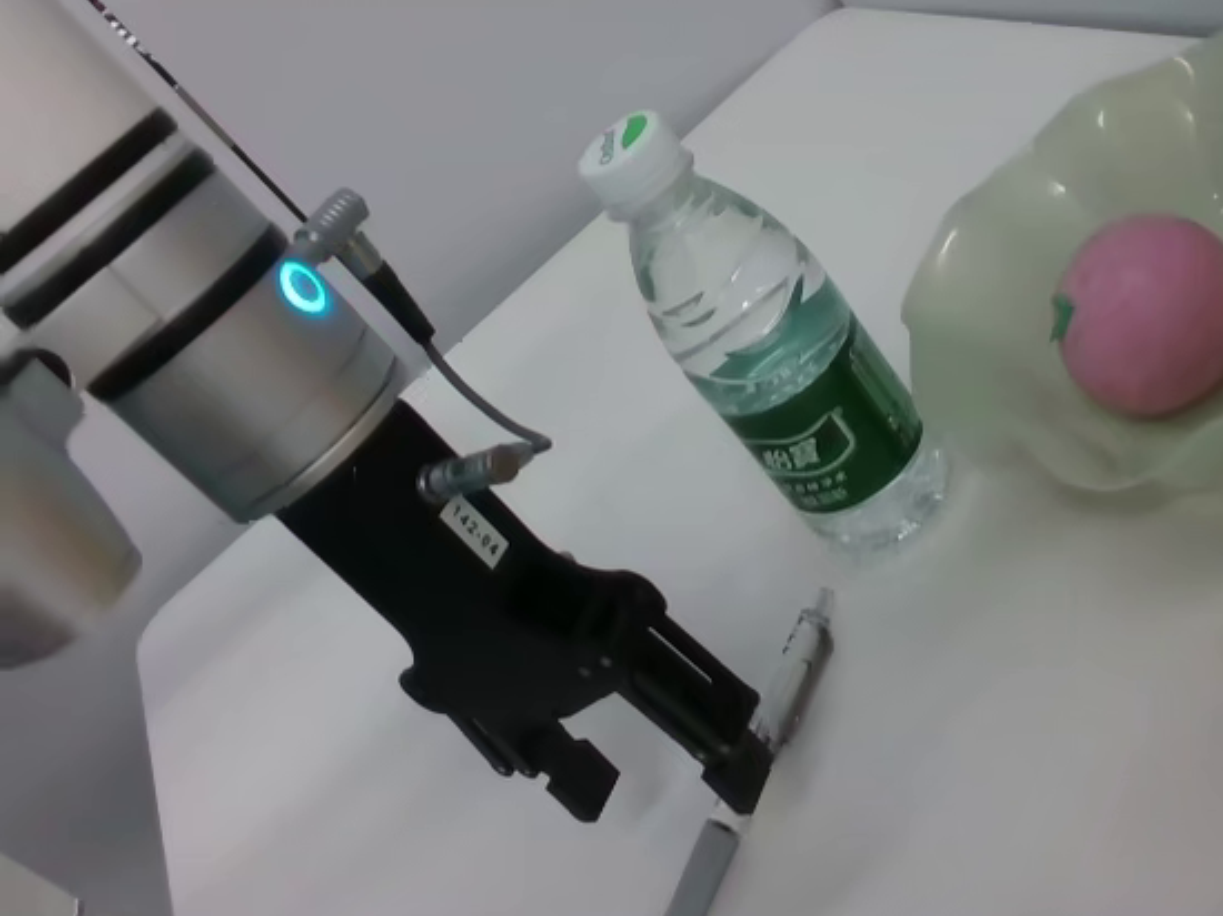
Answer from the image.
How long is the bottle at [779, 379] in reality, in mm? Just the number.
179
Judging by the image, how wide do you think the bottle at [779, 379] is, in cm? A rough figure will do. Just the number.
6
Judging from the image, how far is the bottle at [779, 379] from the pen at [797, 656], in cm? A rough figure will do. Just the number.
10
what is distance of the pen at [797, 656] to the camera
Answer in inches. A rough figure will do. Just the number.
18
